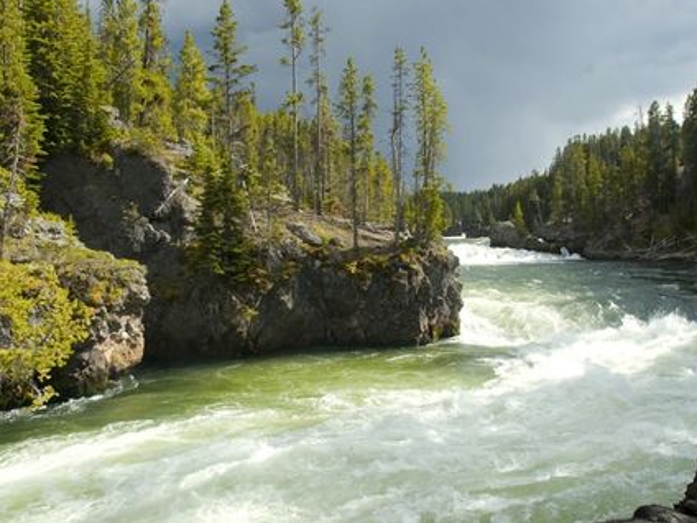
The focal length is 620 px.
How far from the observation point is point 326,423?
18.4 m

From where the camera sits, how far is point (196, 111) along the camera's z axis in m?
50.6

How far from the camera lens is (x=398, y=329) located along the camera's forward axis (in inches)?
1281

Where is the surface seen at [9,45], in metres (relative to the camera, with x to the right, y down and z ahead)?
(-17.21, -10.99, 30.20)

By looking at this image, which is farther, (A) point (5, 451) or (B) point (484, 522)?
(A) point (5, 451)

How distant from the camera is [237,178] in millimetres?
34199

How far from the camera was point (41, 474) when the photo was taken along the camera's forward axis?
48.3ft

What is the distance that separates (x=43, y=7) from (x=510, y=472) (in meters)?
38.1

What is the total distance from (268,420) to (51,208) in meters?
21.5

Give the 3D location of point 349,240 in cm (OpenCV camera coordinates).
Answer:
(-9, -161, 4417)

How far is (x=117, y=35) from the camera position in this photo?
50.5m

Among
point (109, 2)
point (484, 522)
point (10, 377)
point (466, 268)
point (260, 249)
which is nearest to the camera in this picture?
point (484, 522)

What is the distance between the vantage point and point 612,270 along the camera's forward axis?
6966 cm

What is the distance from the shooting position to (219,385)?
78.6ft

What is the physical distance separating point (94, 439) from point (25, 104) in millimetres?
19671

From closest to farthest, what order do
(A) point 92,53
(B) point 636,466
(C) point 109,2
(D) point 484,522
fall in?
1. (D) point 484,522
2. (B) point 636,466
3. (A) point 92,53
4. (C) point 109,2

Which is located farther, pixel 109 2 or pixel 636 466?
pixel 109 2

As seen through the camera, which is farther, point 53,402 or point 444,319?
point 444,319

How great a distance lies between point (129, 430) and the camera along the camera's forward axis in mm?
18176

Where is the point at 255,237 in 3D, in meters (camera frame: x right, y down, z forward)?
(-4.96, -1.35, 32.31)

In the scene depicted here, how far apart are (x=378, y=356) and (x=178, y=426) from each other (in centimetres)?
1316

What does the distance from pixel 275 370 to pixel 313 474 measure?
1267cm

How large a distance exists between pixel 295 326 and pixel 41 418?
45.4ft
